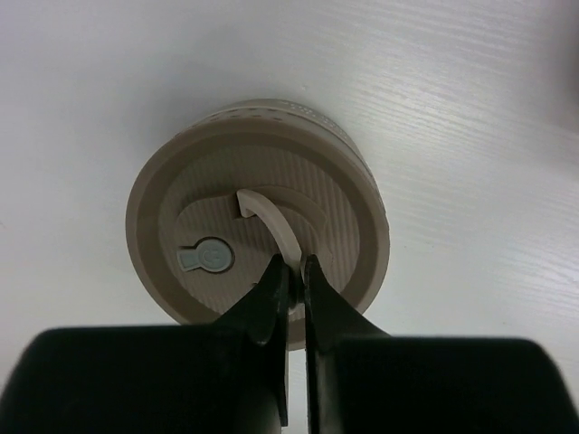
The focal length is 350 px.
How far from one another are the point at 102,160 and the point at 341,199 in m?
0.147

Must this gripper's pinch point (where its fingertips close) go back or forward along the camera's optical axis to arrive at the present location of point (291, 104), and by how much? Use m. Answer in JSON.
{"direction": "forward", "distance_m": 0.020}

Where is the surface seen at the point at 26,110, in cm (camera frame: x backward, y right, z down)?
(-19.3, -14.8, -5.9)

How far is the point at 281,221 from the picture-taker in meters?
0.134

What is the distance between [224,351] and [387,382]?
1.6cm

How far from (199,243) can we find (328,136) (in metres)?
0.068

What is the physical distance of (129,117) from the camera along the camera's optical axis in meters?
0.191

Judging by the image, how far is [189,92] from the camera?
0.184 meters

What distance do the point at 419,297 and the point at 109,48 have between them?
0.765ft

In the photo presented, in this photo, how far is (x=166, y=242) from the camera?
0.148m

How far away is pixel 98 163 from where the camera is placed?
0.205 meters

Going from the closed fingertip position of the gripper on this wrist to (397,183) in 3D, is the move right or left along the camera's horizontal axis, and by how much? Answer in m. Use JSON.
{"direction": "right", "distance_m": 0.058}

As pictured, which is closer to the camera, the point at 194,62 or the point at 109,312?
the point at 194,62

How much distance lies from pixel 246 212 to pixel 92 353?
10.5 cm

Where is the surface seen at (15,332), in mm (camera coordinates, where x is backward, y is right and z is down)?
(-273, -218, 90)

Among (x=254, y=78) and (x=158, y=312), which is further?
(x=158, y=312)

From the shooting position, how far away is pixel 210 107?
187 mm

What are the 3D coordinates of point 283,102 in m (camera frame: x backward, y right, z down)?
(-0.174, -0.005, -0.057)

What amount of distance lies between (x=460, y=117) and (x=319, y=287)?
133mm

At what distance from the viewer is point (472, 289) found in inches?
9.15

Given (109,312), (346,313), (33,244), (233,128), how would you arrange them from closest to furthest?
(346,313), (233,128), (33,244), (109,312)

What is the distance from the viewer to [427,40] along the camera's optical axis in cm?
16.7

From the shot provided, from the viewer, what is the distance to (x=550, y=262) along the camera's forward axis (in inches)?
8.65

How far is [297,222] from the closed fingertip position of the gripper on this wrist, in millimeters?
20

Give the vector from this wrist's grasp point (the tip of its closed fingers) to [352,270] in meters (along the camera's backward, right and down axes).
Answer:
(-0.004, 0.024, 0.004)

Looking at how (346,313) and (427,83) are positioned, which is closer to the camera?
(346,313)

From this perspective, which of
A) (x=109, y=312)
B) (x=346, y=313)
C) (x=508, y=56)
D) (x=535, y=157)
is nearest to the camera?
(x=346, y=313)
